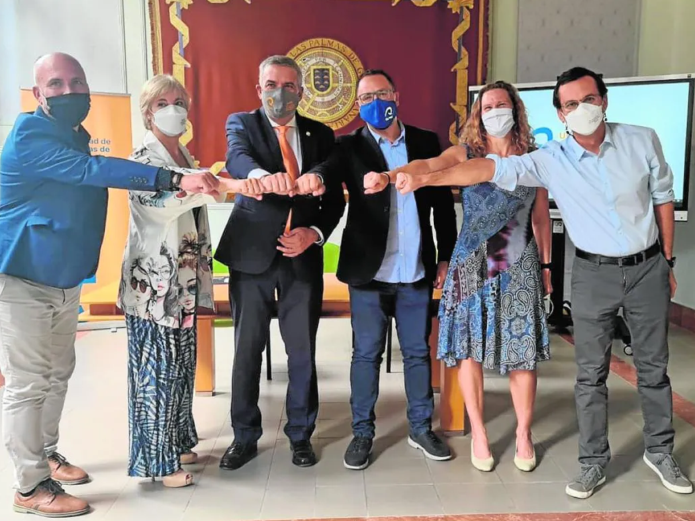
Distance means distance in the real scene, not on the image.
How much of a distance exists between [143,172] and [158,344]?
2.20 feet

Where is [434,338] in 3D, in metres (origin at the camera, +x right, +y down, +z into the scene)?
(0.44, 0.40, 3.09)

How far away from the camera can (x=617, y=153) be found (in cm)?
225

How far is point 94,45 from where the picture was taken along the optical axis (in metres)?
5.32

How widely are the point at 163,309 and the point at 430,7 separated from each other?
4.21m

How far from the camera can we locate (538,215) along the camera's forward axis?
251cm

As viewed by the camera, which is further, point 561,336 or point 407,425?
point 561,336

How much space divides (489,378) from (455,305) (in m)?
1.53

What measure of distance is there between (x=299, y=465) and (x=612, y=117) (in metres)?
3.64

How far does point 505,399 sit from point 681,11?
12.3 ft

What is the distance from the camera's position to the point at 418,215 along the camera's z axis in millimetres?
2563

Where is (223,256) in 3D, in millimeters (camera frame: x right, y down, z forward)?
(-500, -18, 2427)

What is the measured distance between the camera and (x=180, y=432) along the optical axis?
2.51 m

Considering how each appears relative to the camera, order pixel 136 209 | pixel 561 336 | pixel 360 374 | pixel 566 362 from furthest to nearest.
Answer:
pixel 561 336 → pixel 566 362 → pixel 360 374 → pixel 136 209

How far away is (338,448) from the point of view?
9.09 feet

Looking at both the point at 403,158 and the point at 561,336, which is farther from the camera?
the point at 561,336

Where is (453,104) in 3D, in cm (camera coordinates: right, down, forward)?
(96, -141, 547)

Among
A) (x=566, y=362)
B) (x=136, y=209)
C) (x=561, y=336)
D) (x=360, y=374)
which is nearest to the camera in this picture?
(x=136, y=209)

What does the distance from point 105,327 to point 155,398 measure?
3.17 metres

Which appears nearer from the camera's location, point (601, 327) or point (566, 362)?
point (601, 327)

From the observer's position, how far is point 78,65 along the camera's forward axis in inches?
84.5

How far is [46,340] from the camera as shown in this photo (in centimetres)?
213

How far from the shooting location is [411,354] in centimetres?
264
